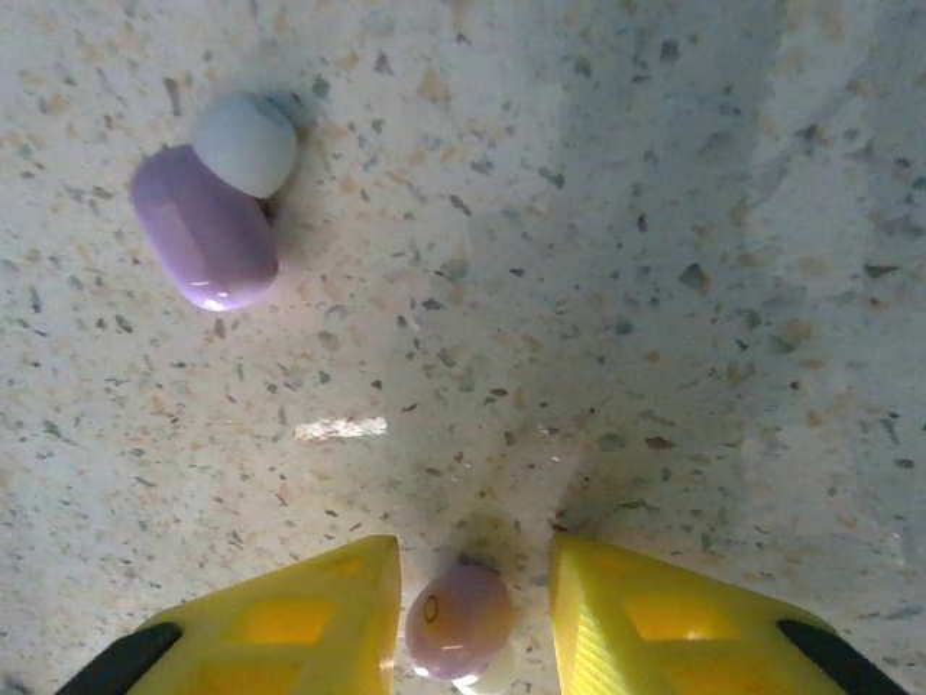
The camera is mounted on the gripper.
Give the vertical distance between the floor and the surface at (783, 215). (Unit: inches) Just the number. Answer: 0.0
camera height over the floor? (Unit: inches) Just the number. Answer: 2.8
